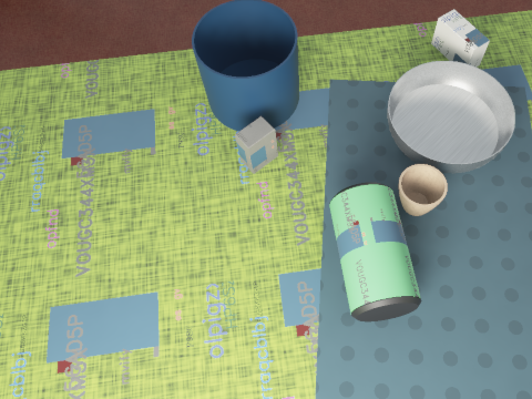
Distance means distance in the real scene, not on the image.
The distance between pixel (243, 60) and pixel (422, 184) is 27.5cm.
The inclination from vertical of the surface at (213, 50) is 0 deg.
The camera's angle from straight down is 27 deg.
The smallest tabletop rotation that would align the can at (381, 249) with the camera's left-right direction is 83 deg.
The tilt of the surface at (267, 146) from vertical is 0 deg.
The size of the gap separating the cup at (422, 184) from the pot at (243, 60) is 15.5cm.
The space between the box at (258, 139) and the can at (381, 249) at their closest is 9.4cm.
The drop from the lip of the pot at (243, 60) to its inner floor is 9.3cm.
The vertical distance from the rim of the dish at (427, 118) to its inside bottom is 3.2cm.
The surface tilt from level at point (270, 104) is 90 deg.
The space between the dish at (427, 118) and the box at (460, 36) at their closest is 1.9cm.
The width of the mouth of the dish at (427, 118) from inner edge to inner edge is 13.7cm.
